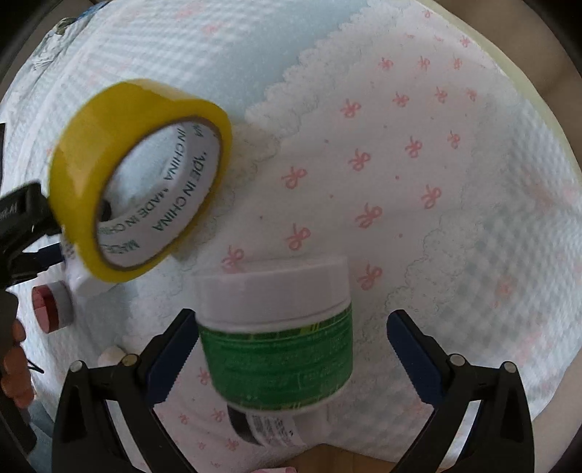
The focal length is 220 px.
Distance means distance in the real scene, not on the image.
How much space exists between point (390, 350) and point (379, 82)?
0.219 m

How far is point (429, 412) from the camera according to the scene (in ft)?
0.458

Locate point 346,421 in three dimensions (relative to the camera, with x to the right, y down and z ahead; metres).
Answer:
(0.049, 0.151, 0.151)

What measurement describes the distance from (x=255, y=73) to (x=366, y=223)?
16.0 centimetres

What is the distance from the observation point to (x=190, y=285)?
0.159 metres

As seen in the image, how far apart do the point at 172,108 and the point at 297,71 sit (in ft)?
0.448

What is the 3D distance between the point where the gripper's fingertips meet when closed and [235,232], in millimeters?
69

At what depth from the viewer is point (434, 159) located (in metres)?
0.137

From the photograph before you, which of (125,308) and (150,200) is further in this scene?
(125,308)

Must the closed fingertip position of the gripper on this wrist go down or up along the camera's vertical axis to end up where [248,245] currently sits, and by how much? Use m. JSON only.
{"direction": "up", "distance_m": 0.040}

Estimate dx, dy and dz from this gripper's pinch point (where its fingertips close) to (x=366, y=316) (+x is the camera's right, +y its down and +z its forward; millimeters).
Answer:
(53, 10, 18)

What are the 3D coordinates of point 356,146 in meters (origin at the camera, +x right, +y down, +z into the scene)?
(0.047, -0.075, 0.144)

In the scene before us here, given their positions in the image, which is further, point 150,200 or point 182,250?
point 182,250

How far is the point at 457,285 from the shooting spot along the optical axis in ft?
0.452

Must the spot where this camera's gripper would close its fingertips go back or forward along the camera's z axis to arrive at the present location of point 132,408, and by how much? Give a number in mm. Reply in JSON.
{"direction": "back", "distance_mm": 88}

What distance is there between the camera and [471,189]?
13.3cm

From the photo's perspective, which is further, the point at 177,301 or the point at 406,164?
the point at 177,301

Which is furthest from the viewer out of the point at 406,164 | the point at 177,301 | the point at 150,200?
the point at 177,301

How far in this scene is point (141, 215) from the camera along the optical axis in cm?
11.3

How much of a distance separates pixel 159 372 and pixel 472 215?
222mm

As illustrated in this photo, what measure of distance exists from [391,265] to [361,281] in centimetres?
2.4

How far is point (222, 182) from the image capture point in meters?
0.153

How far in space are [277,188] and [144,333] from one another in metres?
0.175

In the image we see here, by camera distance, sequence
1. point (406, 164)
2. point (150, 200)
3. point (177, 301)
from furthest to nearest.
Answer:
1. point (177, 301)
2. point (406, 164)
3. point (150, 200)

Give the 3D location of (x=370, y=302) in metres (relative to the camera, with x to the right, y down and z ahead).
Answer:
(0.056, 0.037, 0.147)

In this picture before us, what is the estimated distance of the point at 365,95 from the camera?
140 millimetres

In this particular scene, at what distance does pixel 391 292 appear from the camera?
14.5cm
